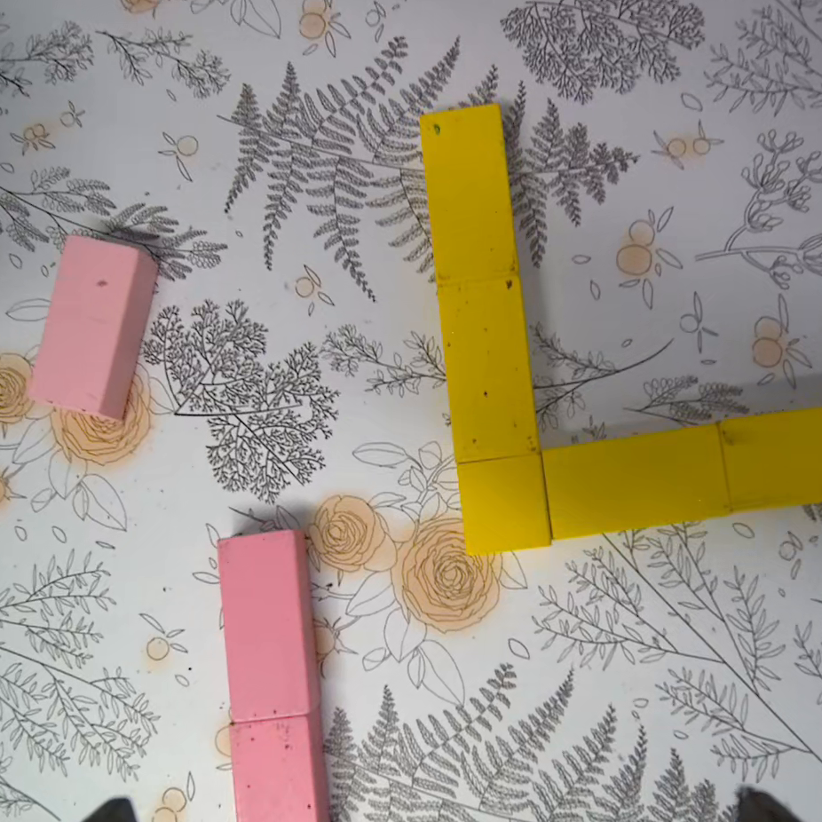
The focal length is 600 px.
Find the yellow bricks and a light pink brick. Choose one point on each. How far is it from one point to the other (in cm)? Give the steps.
Yellow bricks: pixel (482, 321), depth ~ 21.4 cm
Light pink brick: pixel (95, 324), depth ~ 22.5 cm
Gap in the image plane ~ 14.5 cm
Depth gap = 22.5 - 21.4 = 1.1 cm
Total distance = sqrt(gap in the image plane**2 + depth gap**2) = sqrt(14.5**2 + 1.1**2) = 14.5 cm
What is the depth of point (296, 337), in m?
0.234
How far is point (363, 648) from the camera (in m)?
0.223
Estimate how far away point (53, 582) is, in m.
0.233
